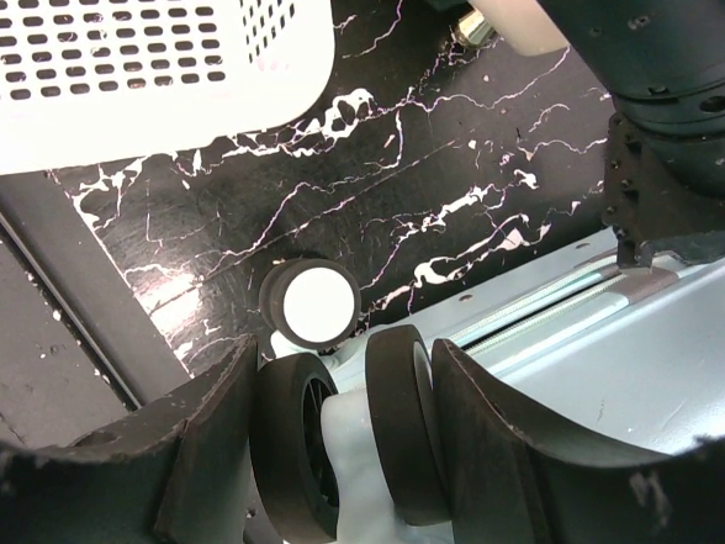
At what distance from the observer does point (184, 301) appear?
1.030 ft

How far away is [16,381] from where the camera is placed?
0.944 feet

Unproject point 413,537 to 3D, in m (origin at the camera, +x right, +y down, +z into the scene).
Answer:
(0.013, 0.068, 0.121)

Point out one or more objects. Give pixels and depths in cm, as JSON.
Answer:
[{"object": "twin wheel", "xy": [295, 453], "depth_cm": 11.7}]

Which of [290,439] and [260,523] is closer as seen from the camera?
[290,439]

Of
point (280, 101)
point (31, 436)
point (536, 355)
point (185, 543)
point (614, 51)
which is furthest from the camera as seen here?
point (31, 436)

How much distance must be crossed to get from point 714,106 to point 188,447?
13.5 cm

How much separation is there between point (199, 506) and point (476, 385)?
0.187ft

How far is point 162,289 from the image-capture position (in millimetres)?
309

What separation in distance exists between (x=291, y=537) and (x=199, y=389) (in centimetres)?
5.1

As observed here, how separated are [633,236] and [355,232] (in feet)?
0.650

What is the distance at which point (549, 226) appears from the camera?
385mm

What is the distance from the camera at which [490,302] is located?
0.318 m

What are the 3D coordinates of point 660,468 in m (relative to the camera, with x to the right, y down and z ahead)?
(0.025, 0.016, 0.040)

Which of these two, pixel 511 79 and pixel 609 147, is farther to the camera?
pixel 511 79

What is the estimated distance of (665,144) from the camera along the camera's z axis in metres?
0.137

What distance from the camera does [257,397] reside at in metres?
0.121

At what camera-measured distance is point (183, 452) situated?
6.9cm
